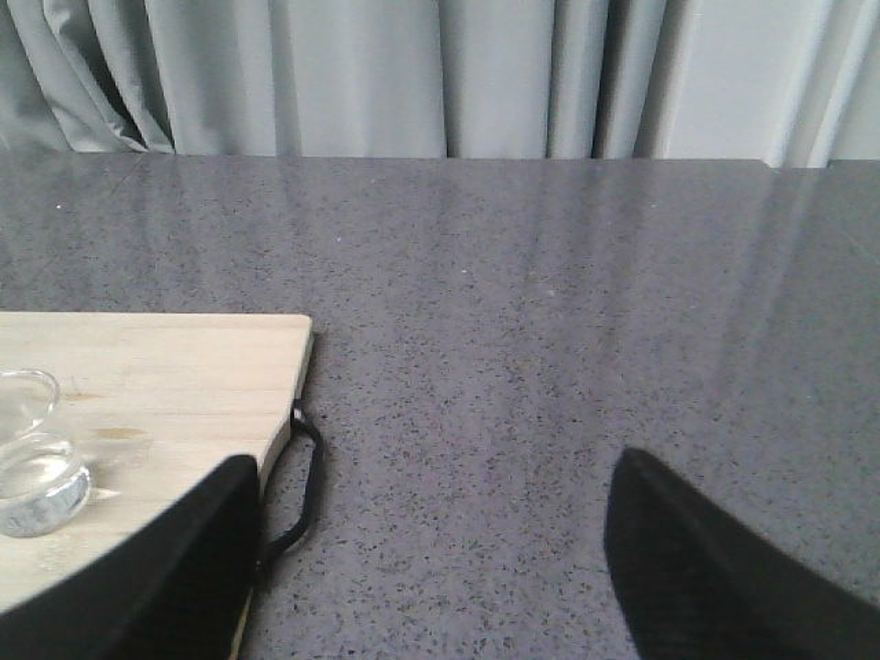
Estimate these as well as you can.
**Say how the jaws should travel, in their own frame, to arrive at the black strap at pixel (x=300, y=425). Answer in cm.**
It's 7.9cm left, 12.0cm down and 23.6cm forward in the gripper's frame.

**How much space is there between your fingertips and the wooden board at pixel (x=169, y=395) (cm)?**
31.3cm away.

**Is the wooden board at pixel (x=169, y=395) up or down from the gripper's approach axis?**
The gripper should go down.

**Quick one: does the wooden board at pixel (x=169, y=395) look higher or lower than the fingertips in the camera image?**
The wooden board at pixel (x=169, y=395) is higher in the camera image.

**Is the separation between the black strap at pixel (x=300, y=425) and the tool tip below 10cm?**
No

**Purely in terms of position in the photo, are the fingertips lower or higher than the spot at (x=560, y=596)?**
The fingertips are higher in the photo.

